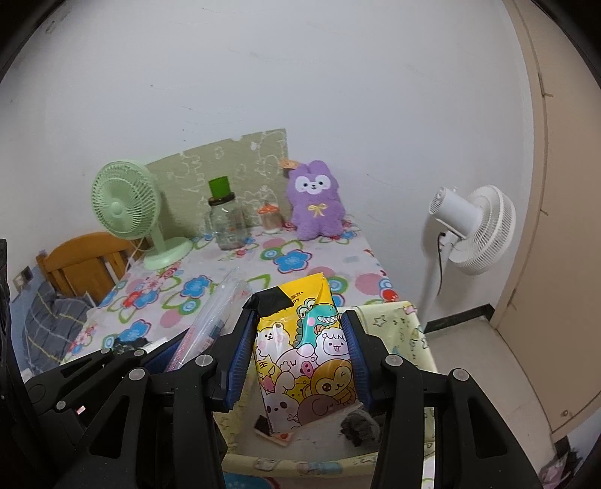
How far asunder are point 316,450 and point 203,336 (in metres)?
0.175

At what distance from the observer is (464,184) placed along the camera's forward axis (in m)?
0.653

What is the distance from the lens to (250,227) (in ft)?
2.345

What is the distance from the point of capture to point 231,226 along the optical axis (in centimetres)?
57.0

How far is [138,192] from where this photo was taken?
43.1 centimetres

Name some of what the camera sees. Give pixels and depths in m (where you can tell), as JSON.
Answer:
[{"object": "white standing fan", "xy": [473, 225], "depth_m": 0.518}, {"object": "wooden chair", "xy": [83, 259]}, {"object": "yellow packet", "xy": [304, 353], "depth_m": 0.096}]

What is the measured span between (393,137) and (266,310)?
68.4 cm

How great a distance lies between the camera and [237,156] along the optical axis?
61.1 centimetres

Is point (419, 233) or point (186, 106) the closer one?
point (186, 106)

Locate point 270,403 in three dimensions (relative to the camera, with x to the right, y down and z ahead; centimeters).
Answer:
(-1.2, 6.3, 8.6)

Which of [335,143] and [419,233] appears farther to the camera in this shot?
[419,233]

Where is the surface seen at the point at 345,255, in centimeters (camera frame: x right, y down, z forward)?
(10.2, -0.4, 49.4)

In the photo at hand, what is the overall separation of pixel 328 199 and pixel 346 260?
175 mm

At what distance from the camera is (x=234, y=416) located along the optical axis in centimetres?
18.2

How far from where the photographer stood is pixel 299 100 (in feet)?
1.750

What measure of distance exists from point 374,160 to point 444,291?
719 millimetres

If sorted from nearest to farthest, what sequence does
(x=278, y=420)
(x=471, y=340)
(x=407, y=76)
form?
(x=278, y=420), (x=407, y=76), (x=471, y=340)

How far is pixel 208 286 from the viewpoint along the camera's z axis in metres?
0.464
